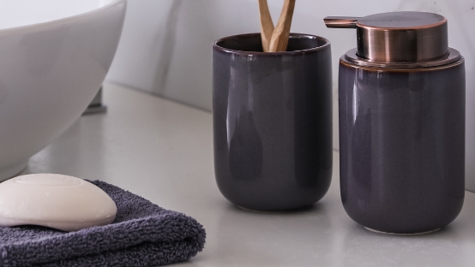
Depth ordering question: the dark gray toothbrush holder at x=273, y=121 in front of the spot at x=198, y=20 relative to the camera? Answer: yes
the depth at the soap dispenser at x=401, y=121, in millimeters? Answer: around 1112 millimeters
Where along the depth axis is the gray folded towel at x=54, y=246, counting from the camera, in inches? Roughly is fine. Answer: around 43 inches
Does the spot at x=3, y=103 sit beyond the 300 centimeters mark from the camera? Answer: no
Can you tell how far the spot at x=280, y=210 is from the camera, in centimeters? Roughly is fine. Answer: around 120 centimeters
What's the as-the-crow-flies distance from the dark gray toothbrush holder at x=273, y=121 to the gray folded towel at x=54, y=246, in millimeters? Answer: around 175 millimeters
